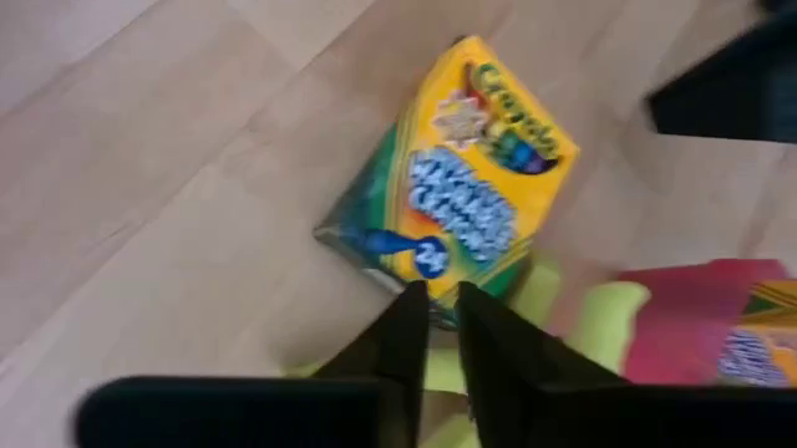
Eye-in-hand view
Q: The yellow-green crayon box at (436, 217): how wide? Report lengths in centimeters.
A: My estimate is 7.4 centimeters.
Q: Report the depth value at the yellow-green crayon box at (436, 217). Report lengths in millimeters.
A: The camera is 152 millimeters from the yellow-green crayon box at (436, 217).
